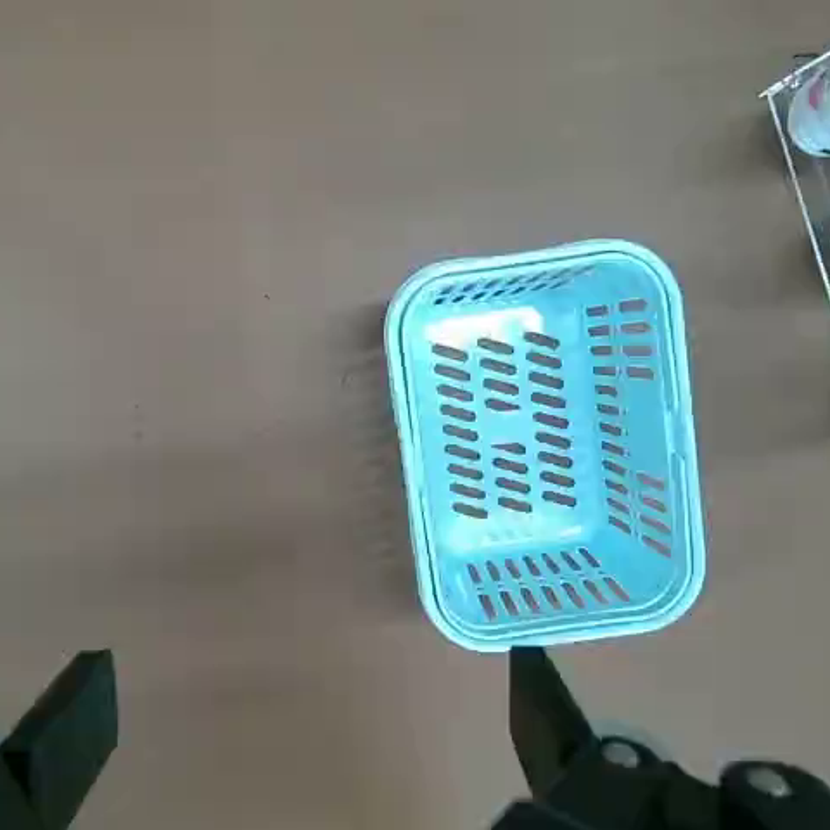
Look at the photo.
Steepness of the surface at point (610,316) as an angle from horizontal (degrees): 86°
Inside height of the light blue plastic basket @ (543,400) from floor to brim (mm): 147 millimetres
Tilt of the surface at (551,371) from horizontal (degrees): 2°
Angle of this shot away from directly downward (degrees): 7°
